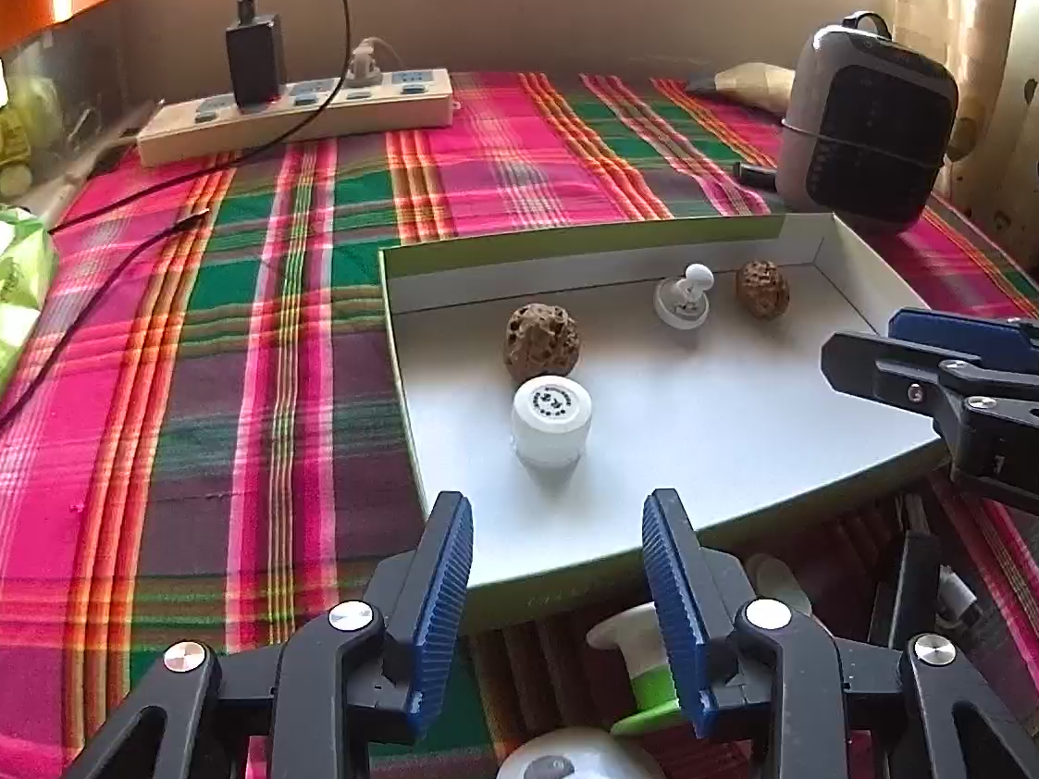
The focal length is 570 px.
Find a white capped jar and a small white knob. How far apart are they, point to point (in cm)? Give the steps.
White capped jar: at (550, 421), depth: about 18.5 cm
Small white knob: at (684, 297), depth: about 23.8 cm
Offset in the image plane: about 7.4 cm
Depth offset = 23.8 - 18.5 = 5.3 cm
Straight-line distance = sqrt(offset in the image plane^2 + depth offset^2) = sqrt(7.4^2 + 5.3^2) = 9.1 cm
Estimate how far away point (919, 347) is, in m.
0.134
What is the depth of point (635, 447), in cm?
20.4
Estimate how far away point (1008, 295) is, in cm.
32.9
